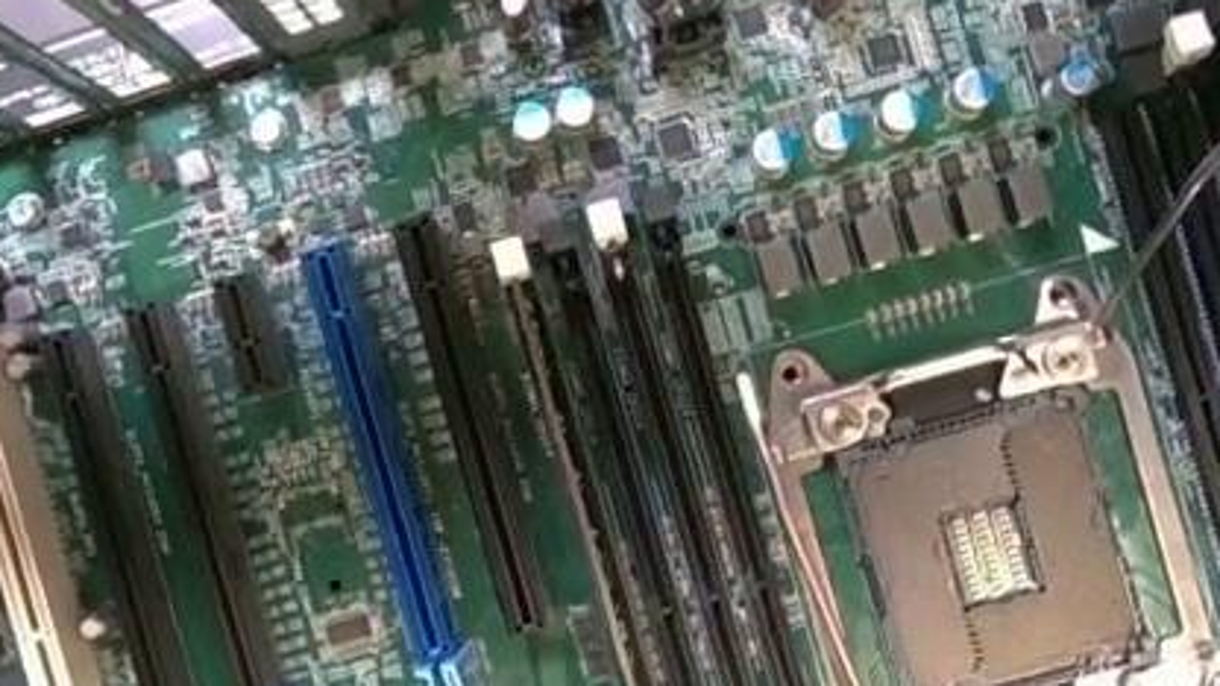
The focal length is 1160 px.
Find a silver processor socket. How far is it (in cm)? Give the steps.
Location: (992, 540)
Opposite edges: (823, 593), (1171, 487)
Apparent size = sqrt((1171 - 823)^2 + (593 - 487)^2) = 364 px
Physical size: about 7.4 cm
Depth = focal length * physical size / apparent size = 1160 * 7.4 / 364 = 23.6 cm
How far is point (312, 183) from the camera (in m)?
0.25
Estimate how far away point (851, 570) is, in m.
0.24
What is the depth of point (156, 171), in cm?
25.4
